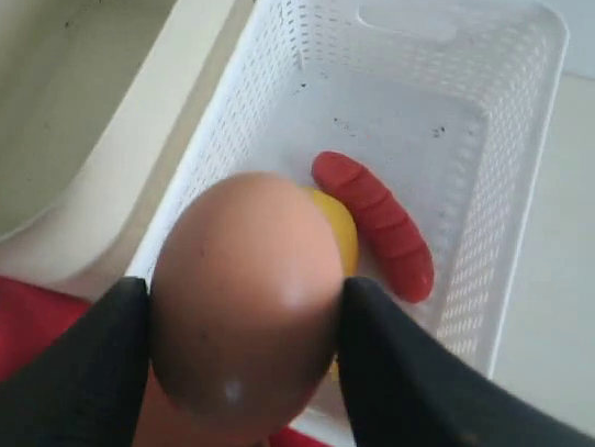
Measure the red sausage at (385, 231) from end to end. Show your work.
Real size: about 9.3 cm
Edges: (330, 152), (429, 294)
Size in the image = sqrt((429 - 330)^2 + (294 - 152)^2) = 173 px
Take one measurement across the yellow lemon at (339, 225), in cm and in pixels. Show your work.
Real size: about 4.1 cm
Edges: (325, 193), (357, 266)
Size in the image = sqrt((357 - 325)^2 + (266 - 193)^2) = 80 px
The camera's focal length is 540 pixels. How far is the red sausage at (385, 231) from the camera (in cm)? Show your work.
Distance from the camera = focal length * real size / size in the image = 540 * 9.3 / 173 = 29.0 cm
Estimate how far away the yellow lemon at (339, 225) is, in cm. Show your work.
Distance from the camera = focal length * real size / size in the image = 540 * 4.1 / 80 = 27.7 cm
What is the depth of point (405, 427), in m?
0.08
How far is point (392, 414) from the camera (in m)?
0.08
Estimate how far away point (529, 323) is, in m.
0.29
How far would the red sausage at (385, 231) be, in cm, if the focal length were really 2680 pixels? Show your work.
Distance from the camera = focal length * real size / size in the image = 2680 * 9.3 / 173 = 144.1 cm
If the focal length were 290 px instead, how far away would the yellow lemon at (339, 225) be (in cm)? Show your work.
Distance from the camera = focal length * real size / size in the image = 290 * 4.1 / 80 = 14.9 cm
